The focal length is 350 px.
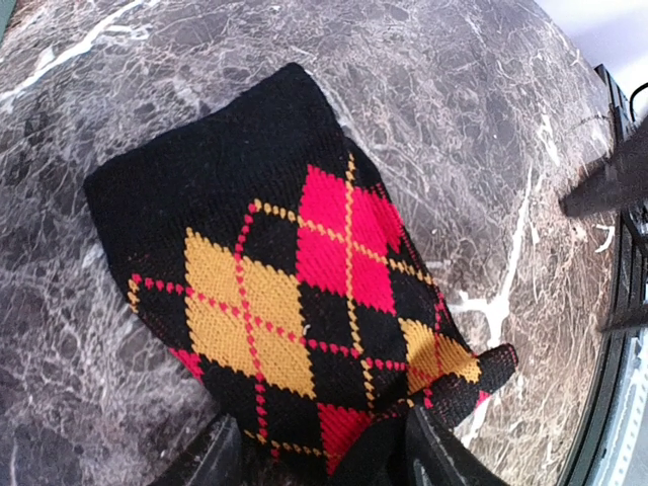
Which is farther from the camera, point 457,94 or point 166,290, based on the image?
point 457,94

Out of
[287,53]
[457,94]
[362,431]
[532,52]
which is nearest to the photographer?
[362,431]

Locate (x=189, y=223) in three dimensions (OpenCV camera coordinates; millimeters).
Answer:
(-36, -6, 95)

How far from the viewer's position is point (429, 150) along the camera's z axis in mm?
152

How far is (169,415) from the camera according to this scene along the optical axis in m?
0.091

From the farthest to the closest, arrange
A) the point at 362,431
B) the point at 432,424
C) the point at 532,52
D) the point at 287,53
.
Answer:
the point at 532,52
the point at 287,53
the point at 362,431
the point at 432,424

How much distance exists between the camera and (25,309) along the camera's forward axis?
0.268 feet

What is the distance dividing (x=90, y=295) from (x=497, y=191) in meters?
0.184

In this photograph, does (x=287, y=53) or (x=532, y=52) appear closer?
(x=287, y=53)

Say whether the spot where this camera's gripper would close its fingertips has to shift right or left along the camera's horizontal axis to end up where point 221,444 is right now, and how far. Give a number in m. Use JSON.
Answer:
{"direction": "left", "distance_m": 0.025}

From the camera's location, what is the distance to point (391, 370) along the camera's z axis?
107 millimetres

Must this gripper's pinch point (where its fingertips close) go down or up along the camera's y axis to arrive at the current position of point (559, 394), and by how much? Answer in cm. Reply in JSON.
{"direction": "down", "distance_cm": 3.1}

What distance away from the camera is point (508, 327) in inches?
5.70

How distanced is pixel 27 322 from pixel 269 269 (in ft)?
0.266

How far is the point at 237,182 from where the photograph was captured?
0.322 ft

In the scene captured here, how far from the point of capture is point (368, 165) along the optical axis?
0.112 metres

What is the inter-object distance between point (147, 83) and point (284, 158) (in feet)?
0.216

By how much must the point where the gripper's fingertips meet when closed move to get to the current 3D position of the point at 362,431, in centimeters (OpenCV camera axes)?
(1.3, 0.5, 0.6)

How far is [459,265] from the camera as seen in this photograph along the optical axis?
0.141 meters

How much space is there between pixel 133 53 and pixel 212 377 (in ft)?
0.411

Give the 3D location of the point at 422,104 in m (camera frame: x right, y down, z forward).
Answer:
(0.053, -0.069, 0.158)

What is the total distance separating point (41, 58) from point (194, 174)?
0.097m

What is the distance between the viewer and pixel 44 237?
8.9 centimetres

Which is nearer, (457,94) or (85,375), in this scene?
(85,375)

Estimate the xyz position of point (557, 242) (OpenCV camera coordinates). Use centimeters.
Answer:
(14.6, -0.1, 17.5)

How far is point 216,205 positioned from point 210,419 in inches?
2.58

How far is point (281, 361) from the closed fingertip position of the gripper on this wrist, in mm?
24
